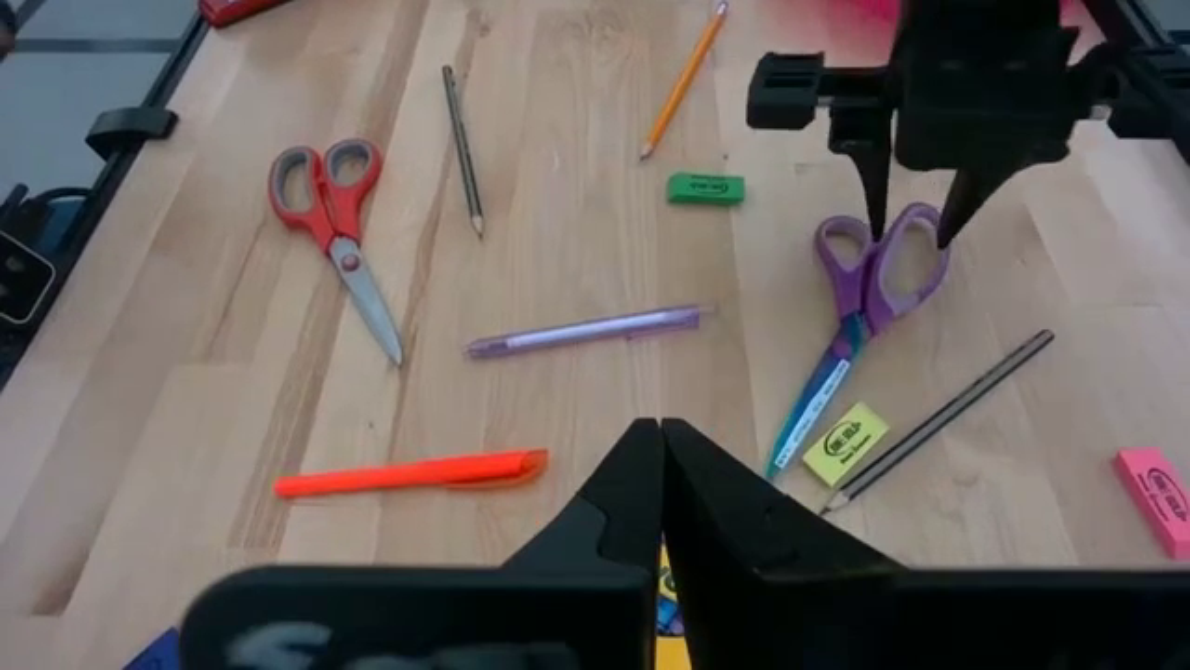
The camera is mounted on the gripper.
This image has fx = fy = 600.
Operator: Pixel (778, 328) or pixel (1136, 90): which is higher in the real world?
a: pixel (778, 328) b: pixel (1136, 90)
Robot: b: pixel (1136, 90)
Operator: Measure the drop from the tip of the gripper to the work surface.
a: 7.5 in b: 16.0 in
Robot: a: 7.5 in
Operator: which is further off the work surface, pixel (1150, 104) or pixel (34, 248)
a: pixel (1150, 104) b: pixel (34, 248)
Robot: a: pixel (1150, 104)
